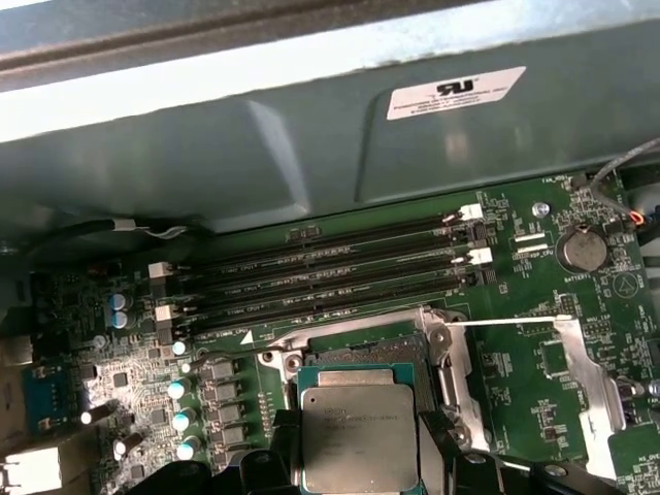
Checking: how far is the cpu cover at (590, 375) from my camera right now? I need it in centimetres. 14.1 cm
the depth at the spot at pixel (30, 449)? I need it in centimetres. 17.3 cm
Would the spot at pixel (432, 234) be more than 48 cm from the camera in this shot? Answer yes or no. no
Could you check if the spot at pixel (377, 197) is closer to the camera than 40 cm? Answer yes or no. yes
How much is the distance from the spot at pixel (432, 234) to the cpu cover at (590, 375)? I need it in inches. 3.5 in
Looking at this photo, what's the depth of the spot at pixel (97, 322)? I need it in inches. 8.0 in
